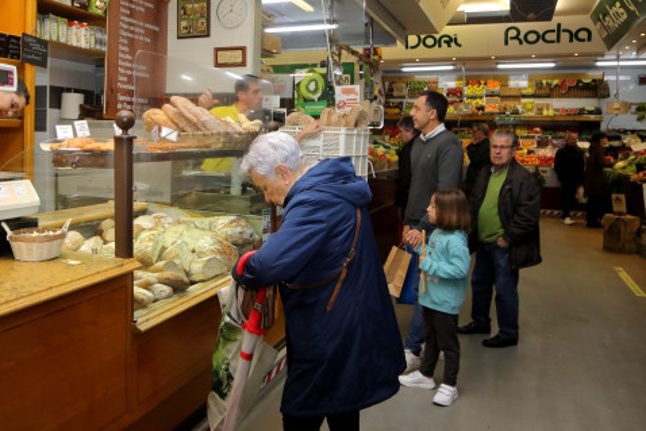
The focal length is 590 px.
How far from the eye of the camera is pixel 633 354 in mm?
5143

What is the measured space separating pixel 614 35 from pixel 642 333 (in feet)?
24.5

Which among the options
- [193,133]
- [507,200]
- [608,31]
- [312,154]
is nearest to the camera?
[193,133]

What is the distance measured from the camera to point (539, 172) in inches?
550

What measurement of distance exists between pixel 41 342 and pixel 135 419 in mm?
778

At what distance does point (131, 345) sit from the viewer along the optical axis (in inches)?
96.8

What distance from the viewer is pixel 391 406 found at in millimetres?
3947

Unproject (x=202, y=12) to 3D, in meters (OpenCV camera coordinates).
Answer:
(-1.26, -2.11, 5.86)

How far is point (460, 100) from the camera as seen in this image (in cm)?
1487

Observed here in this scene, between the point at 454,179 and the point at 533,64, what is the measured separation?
11.7m

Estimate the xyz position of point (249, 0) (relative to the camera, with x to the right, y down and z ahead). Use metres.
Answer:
(-0.74, -2.15, 5.68)

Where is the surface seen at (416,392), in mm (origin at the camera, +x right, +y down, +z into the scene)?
(585, 1131, 4156)

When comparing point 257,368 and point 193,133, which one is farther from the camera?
point 193,133

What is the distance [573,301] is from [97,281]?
564 cm

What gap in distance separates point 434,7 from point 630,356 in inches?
246

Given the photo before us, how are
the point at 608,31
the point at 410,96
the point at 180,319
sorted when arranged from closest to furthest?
the point at 180,319
the point at 608,31
the point at 410,96

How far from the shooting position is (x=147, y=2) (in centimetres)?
569

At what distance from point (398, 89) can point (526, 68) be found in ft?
10.5

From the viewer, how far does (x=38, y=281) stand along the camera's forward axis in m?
2.00

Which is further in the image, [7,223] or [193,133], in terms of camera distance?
[193,133]

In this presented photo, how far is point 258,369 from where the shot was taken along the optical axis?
103 inches

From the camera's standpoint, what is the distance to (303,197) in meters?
2.24

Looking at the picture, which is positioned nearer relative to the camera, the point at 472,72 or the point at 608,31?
the point at 608,31
